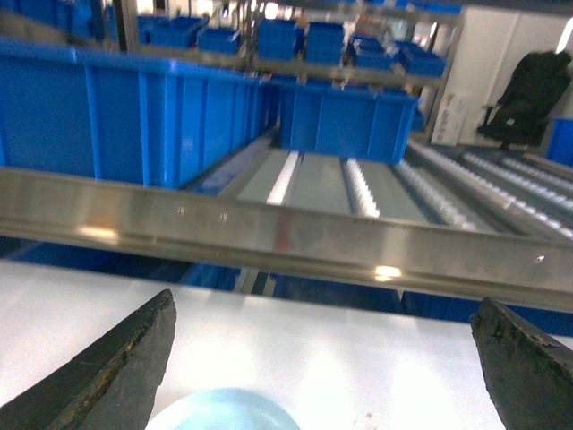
**How far is the spot at (252, 242) from where the picture was taken? Give it in cm.**
47.6 cm

**Report the depth value at the spot at (111, 129). Give it in cm.**
43.7 cm

**The spot at (464, 153) — depth? Give it in cm.**
126.0 cm

**does the spot at (455, 188) exceed 60 cm in distance from the camera
(Y/N)**
Y

**Judging from the image, how far is the spot at (539, 298) from the spot at (252, 242)? Give it in cm.**
39.5 cm

**97 cm — is the spot at (416, 257) closer than that to the camera? (Y/N)**
Y

**How far into the scene is the spot at (539, 298), counting from the camera? Give it in cm.**
48.0 cm

